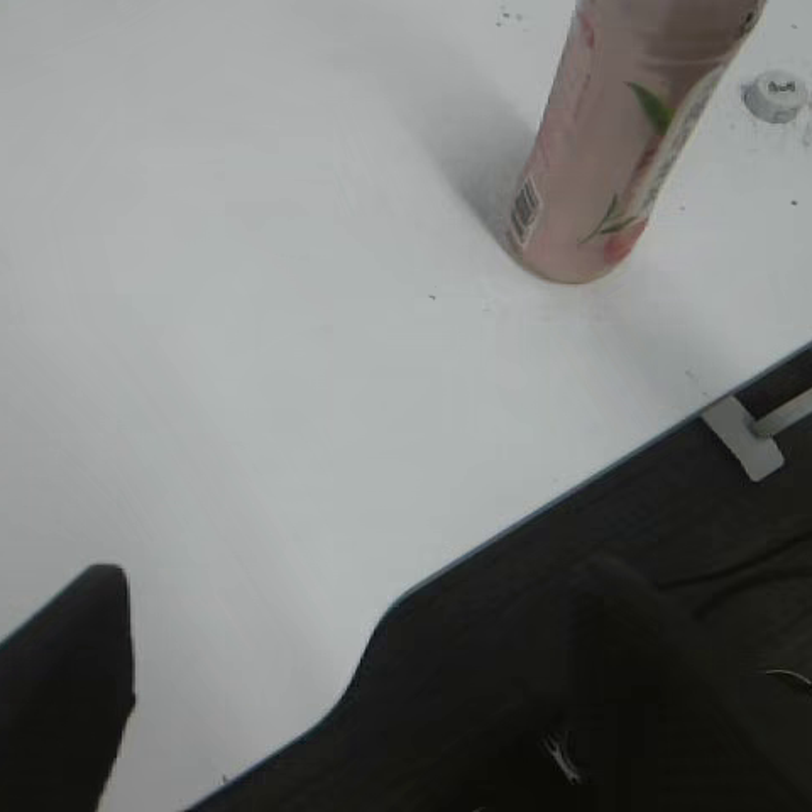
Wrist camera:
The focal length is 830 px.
The Euclidean distance from the gripper fingertips to the cap is 43 centimetres.
